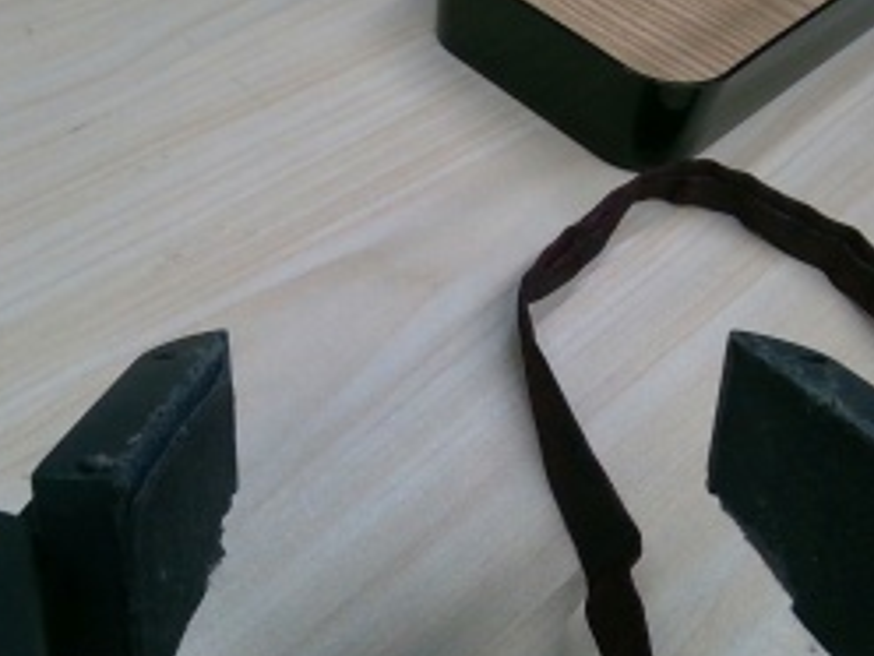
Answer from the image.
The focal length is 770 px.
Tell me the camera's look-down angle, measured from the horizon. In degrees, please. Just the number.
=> 55
